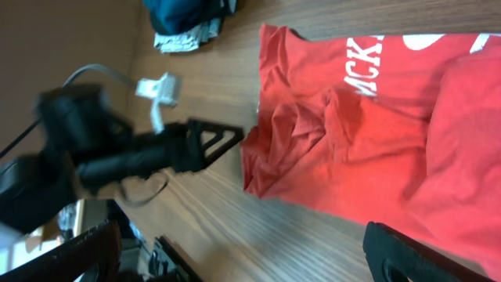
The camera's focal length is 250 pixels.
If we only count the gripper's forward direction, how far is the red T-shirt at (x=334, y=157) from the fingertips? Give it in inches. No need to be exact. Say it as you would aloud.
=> Seven inches
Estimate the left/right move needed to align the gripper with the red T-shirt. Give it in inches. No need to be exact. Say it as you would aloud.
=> Right: four inches
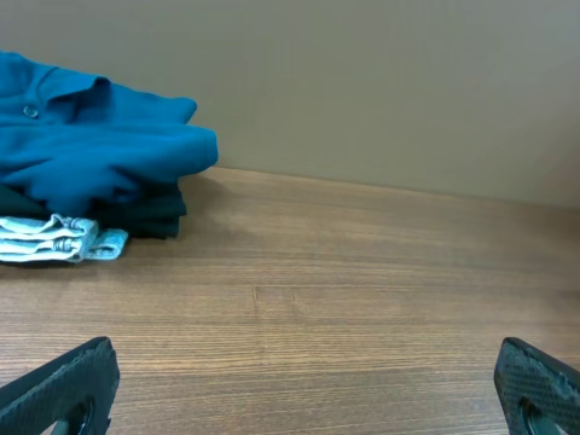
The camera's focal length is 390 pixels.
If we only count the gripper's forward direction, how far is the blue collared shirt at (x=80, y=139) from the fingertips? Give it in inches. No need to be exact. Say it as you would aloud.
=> Eleven inches
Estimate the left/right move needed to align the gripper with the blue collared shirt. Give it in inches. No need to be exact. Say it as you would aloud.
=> Left: eight inches
